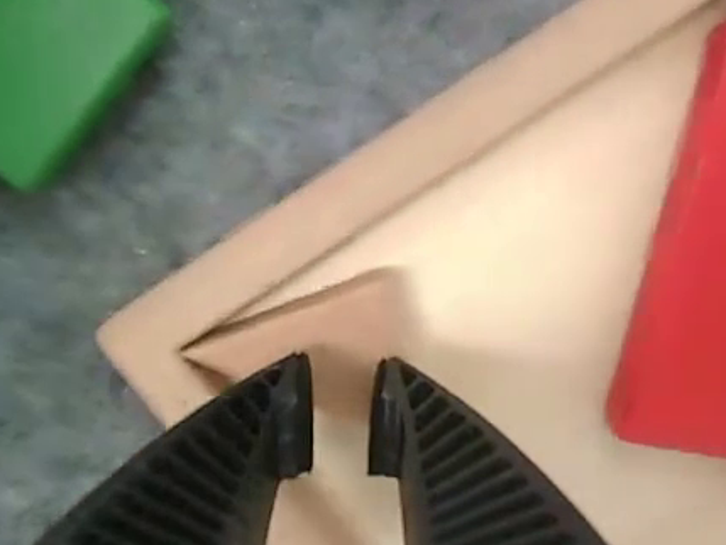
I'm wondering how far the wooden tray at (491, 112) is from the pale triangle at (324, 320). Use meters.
0.045

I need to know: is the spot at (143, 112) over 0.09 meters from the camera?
Yes.

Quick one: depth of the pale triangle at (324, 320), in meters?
0.134

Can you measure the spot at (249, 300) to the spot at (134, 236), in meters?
0.024

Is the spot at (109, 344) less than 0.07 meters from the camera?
No.

